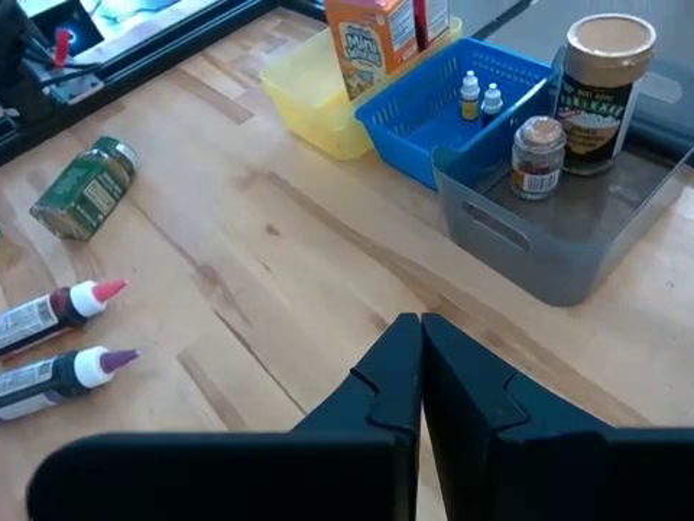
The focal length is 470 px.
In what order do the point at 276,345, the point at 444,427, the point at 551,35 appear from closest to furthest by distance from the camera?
1. the point at 444,427
2. the point at 276,345
3. the point at 551,35

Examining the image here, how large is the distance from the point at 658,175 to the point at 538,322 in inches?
6.96

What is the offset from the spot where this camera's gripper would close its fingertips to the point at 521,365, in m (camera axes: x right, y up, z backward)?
(0.098, -0.052, -0.201)

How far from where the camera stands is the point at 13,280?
0.472 m

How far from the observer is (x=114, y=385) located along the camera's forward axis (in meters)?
0.373

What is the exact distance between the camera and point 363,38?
43.2 cm

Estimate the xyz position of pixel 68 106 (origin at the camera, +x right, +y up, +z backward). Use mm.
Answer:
(-348, 194, -618)

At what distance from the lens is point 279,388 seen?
0.340 metres

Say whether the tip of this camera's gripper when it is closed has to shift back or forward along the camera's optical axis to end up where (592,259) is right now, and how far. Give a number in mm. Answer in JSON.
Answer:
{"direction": "forward", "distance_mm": 165}

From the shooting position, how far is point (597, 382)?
0.950 ft

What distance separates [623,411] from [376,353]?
26.4 cm

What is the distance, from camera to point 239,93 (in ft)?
1.936

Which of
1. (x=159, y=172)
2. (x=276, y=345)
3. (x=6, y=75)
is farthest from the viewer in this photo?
(x=6, y=75)

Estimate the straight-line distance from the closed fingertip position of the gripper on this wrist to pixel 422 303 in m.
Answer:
0.250

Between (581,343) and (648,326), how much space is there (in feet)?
0.155

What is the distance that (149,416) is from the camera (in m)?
0.351

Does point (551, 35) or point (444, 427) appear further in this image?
point (551, 35)

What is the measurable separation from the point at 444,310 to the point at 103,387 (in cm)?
26.6

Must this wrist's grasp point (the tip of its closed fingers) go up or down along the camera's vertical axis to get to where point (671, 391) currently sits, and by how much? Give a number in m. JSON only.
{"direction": "down", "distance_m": 0.063}

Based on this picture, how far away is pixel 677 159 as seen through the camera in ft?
1.229

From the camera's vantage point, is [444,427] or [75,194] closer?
[444,427]

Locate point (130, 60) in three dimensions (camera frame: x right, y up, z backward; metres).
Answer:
(-0.298, 0.278, -0.674)

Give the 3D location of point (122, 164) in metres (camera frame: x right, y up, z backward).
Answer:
(-0.231, 0.100, -0.506)

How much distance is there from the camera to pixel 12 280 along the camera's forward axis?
0.473 meters

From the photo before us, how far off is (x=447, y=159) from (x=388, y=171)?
0.105m

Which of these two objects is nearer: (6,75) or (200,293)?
(200,293)

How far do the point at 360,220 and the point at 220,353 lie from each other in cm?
16.0
